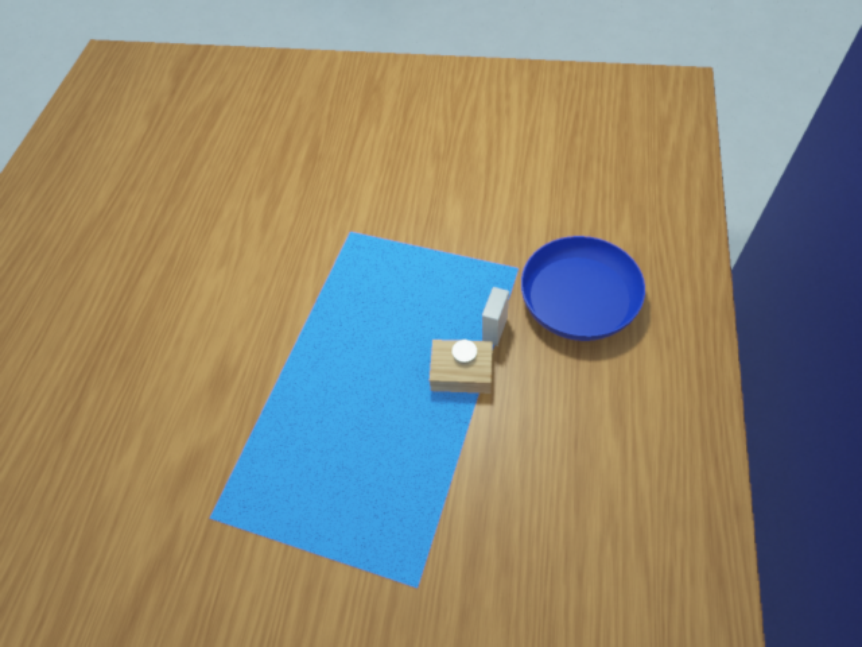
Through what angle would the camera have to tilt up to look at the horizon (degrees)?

58 deg

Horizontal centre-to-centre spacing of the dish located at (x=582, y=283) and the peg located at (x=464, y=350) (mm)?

173 millimeters

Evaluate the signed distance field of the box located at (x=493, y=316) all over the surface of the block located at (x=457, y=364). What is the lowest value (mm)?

11 millimeters

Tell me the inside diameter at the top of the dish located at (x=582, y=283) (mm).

146 millimeters

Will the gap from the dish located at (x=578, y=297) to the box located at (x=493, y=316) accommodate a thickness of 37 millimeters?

No

